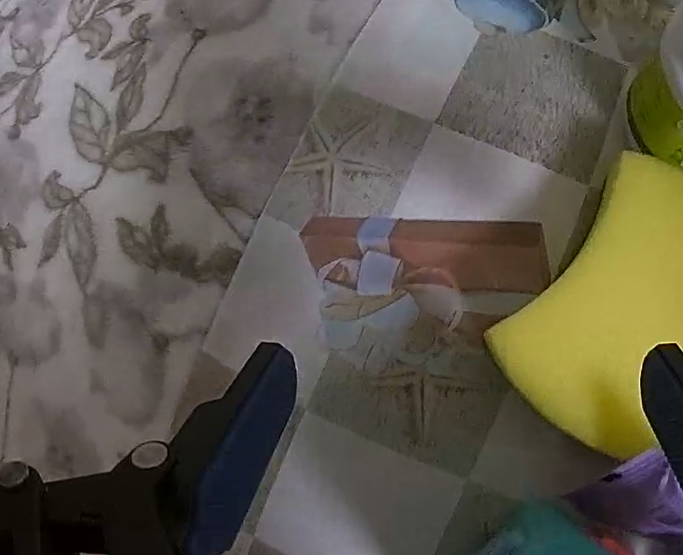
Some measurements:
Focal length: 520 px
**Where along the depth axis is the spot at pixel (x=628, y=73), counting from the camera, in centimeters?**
18cm

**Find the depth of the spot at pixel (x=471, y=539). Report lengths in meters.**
0.18m

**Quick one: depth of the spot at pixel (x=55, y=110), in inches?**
10in

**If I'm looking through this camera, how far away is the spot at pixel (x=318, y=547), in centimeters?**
19cm

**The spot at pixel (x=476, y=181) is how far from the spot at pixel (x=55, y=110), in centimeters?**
23cm

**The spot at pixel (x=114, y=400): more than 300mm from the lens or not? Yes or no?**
no

